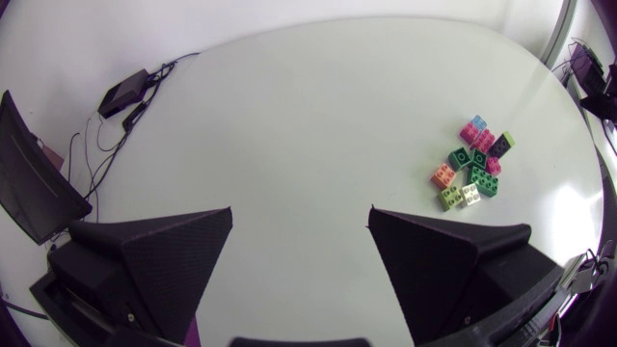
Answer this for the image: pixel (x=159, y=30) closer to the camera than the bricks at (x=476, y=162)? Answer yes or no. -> No.
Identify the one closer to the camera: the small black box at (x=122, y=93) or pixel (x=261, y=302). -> Pixel (x=261, y=302).
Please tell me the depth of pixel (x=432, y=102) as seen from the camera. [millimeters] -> 383mm.
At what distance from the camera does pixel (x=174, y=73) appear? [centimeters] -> 60.1cm.
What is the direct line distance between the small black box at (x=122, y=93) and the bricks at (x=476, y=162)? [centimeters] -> 96.0cm.
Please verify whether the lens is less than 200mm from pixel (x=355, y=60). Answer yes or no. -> No.
